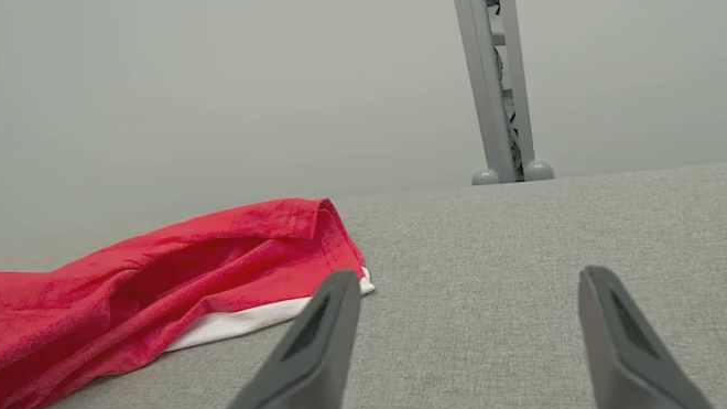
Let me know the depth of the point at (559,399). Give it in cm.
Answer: 22.1
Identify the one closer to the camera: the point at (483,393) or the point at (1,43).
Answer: point at (483,393)
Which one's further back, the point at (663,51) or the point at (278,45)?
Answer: point at (278,45)
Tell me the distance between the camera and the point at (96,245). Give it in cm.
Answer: 54.9
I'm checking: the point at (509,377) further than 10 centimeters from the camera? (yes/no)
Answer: Yes
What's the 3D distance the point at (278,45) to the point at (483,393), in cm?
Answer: 57.6
